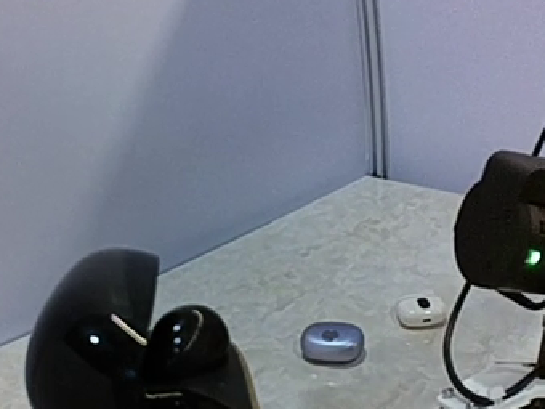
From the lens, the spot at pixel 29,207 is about 58.7 centimeters away.
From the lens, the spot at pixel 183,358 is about 8.3 centimeters away.
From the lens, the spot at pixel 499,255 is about 25.5 centimeters away.
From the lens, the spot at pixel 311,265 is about 71.7 centimeters away.
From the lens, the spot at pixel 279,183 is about 89.4 centimeters away.
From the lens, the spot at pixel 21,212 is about 58.0 centimeters away.
